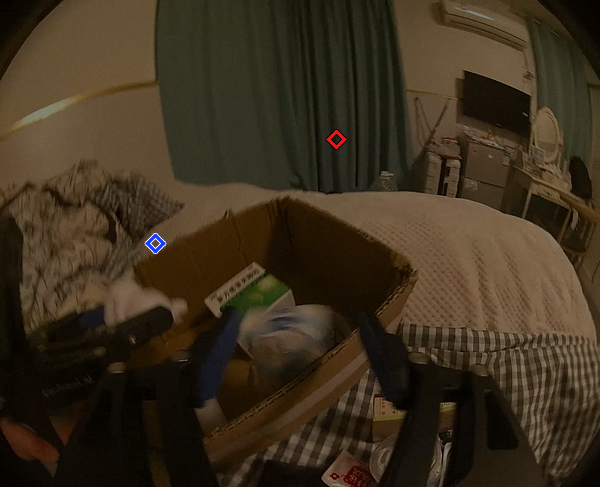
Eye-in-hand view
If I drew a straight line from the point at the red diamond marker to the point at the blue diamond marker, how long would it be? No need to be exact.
2.0 metres
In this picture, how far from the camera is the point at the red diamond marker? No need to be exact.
2.0 metres
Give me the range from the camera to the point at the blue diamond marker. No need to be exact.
0.5 metres
